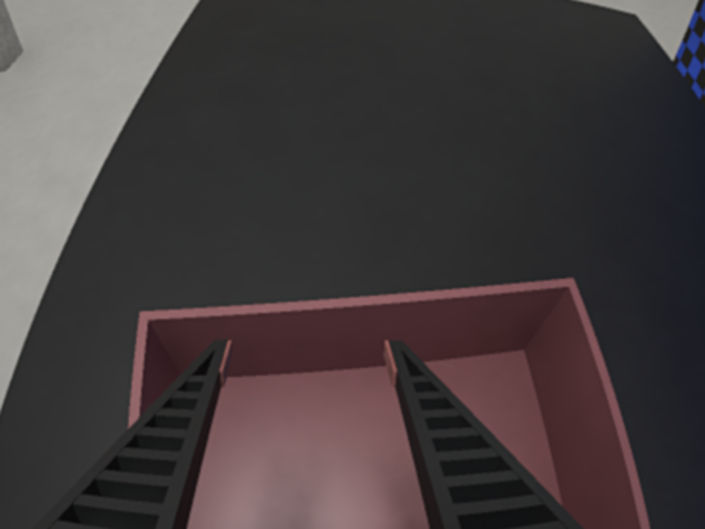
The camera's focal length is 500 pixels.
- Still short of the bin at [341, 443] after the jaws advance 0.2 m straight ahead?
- nope
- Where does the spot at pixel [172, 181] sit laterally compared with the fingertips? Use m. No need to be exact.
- 0.11 m to the left
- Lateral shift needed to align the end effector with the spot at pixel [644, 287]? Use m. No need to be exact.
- 0.25 m to the right
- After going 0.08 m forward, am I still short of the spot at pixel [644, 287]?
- yep
